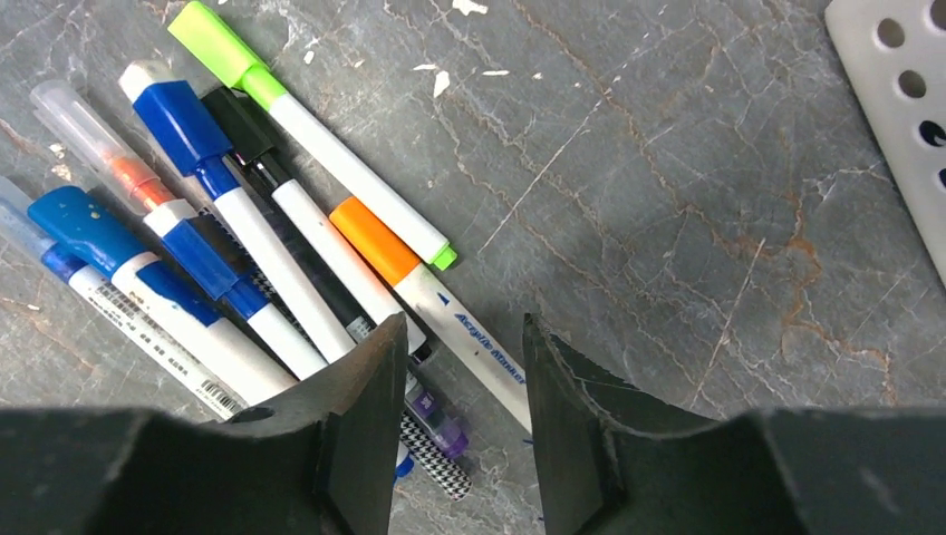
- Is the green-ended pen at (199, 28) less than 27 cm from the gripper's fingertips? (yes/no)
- Yes
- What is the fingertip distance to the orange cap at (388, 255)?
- 3.2 cm.
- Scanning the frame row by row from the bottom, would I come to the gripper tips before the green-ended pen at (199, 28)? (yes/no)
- Yes.
